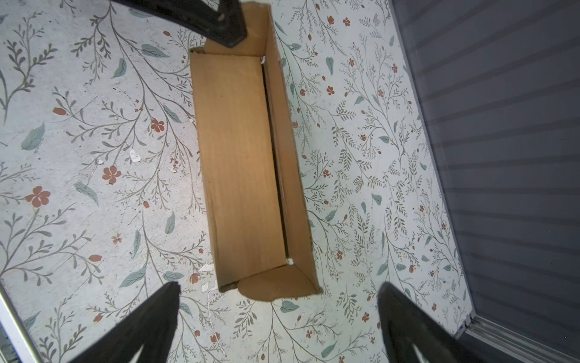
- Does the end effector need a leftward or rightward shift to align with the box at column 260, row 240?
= left
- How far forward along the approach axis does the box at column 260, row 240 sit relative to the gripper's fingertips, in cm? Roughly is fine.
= 5
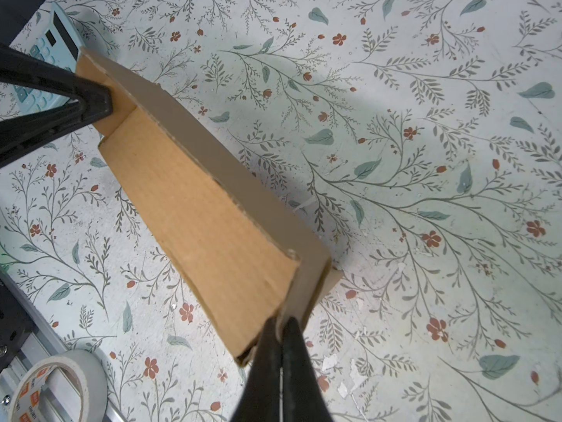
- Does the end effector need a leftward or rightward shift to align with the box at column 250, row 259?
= left
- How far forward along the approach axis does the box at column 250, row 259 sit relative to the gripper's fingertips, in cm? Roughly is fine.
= 3
